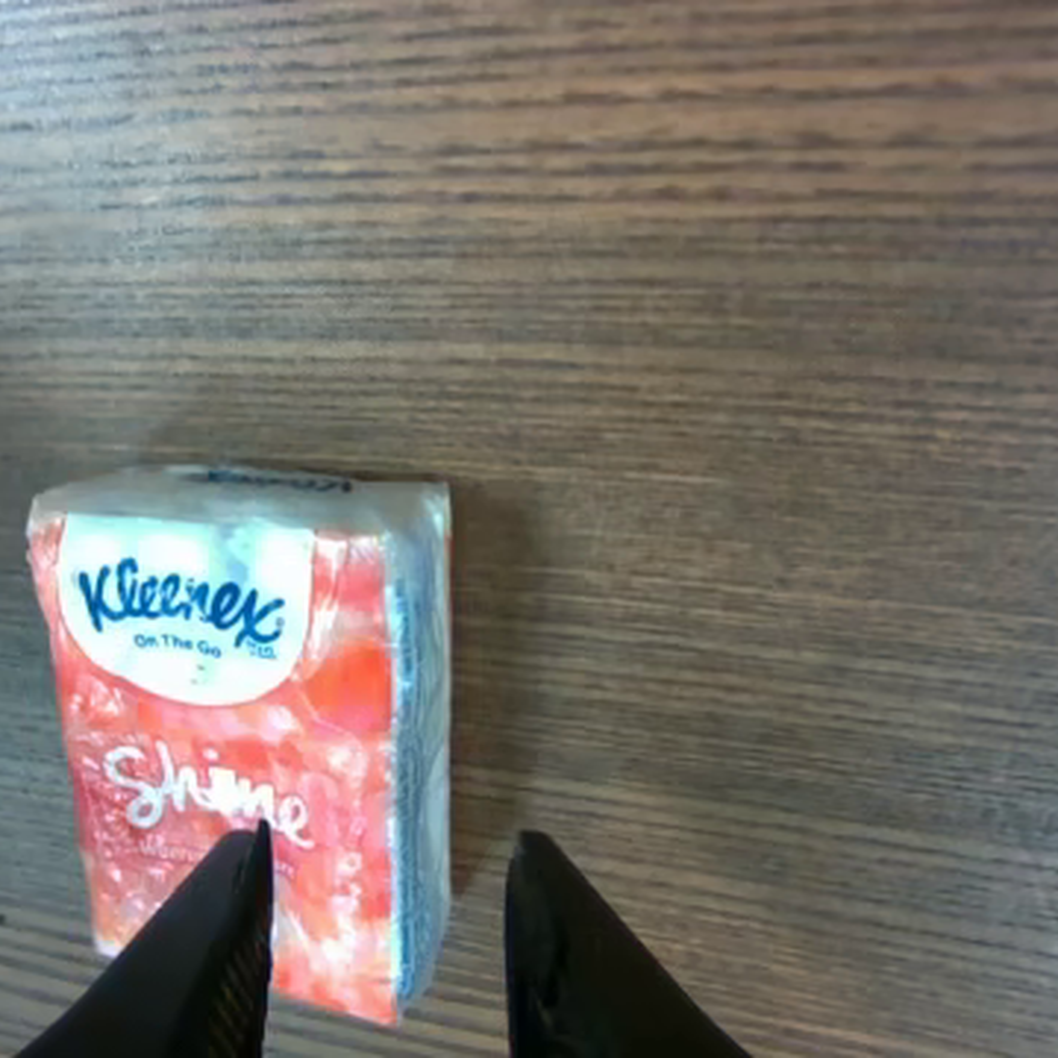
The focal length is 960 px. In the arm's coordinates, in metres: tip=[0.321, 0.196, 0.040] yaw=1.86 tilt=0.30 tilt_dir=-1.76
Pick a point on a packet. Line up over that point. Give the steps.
Packet: pixel (242, 586)
Going straight down, the gripper lands at: (448, 737)
Gap right in the picture ≈ -0.023 m
Gap up in the picture ≈ 0.020 m
Picture right, in the arm's axes = (cos(yaw), sin(yaw)) = (cos(1.86), sin(1.86)) = (-0.285, 0.958)
Picture up, in the arm's axes = (-sin(yaw), cos(yaw)) = (-0.958, -0.285)
Move = gap right × picture right + gap up × picture up = -0.023 × (-0.285, 0.958) + 0.020 × (-0.958, -0.285) = (-0.013, -0.028) m
New position = tip + move = (0.321, 0.196) + (-0.013, -0.028) = (0.308, 0.168) m
Length of the move = √((-0.013)² + (-0.028)²) = 0.031 m
Lined up to begin with (within 0.02 m)? 0.031 ≥ 0.02, so no
